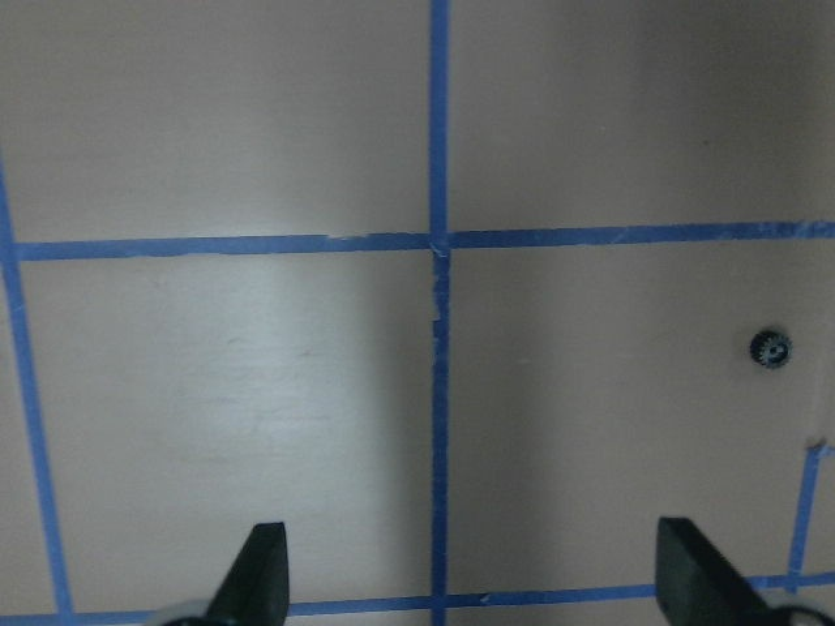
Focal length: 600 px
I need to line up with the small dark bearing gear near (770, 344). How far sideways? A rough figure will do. Right 0.20 metres.
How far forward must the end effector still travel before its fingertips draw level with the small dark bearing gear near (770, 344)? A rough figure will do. 0.21 metres.
